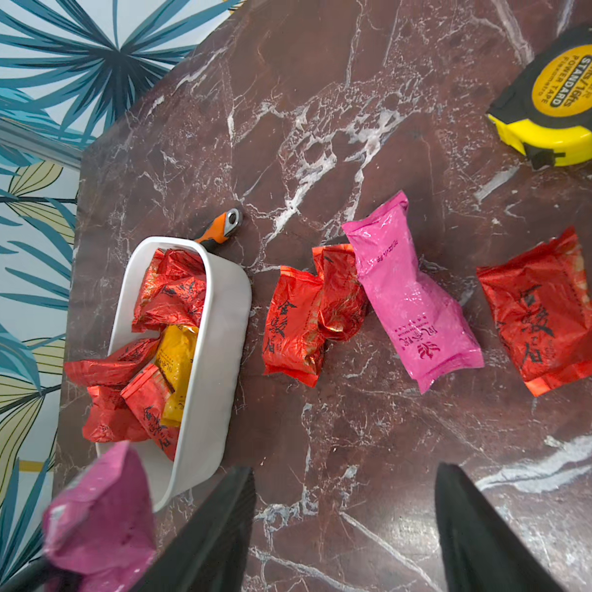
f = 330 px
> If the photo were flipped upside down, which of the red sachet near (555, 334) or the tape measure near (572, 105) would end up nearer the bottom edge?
the tape measure
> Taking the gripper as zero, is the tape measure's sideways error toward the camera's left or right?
right
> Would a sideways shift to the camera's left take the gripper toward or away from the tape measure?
away from
